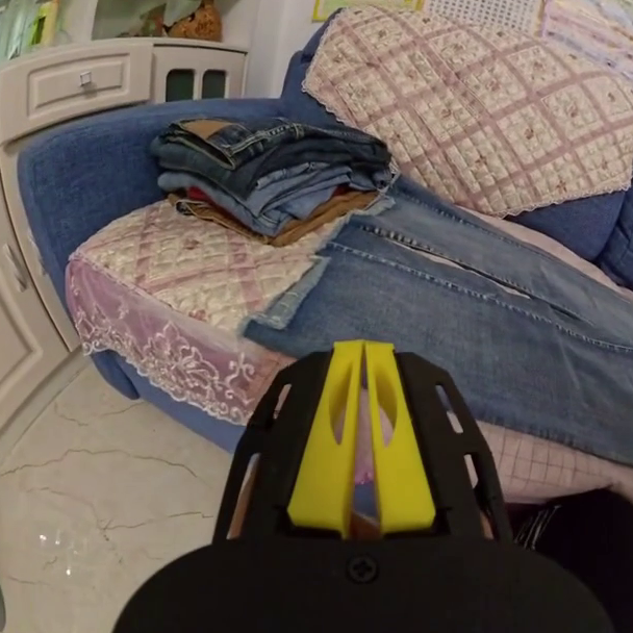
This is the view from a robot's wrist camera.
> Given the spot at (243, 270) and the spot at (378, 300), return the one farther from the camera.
Looks like the spot at (243, 270).
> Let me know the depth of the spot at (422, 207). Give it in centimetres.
It's 84.4 cm away.
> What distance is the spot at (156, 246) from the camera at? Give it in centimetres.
I'd say 60.1 cm.
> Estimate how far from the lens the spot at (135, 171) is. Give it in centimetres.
68.1 cm, roughly.
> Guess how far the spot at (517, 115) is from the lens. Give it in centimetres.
The depth is 69.4 cm.
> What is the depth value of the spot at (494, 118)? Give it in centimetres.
I'd estimate 73.2 cm.
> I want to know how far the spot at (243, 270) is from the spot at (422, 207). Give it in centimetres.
Around 60.3 cm, point to point.
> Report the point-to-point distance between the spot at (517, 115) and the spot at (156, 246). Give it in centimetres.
Roughly 112.7 cm.
